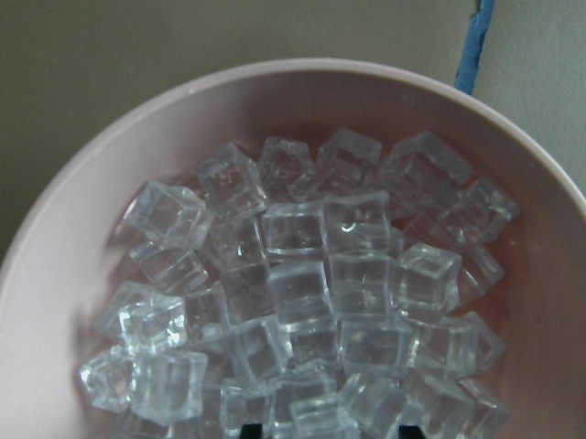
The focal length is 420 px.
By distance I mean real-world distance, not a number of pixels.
Pixel (x=523, y=413) and pixel (x=203, y=422) sit about 12.9 cm from each other.
The camera is separated from pixel (x=51, y=185) by 12.2 cm.
Relative to pixel (x=523, y=413), pixel (x=36, y=83) is further back by 4.5 cm.
